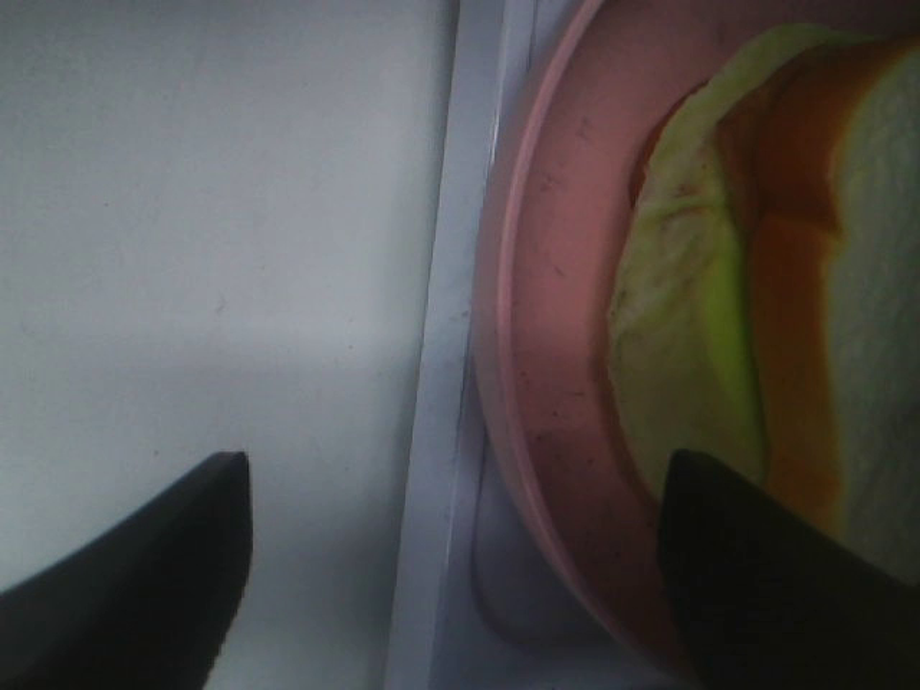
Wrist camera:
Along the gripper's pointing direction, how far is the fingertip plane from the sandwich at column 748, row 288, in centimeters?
About 6.1 cm.
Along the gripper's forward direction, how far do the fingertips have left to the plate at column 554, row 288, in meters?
Roughly 0.057 m ahead of the tips.
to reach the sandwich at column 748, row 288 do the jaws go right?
Yes
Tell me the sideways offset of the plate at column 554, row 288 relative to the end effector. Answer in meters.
My estimate is 0.023 m right.
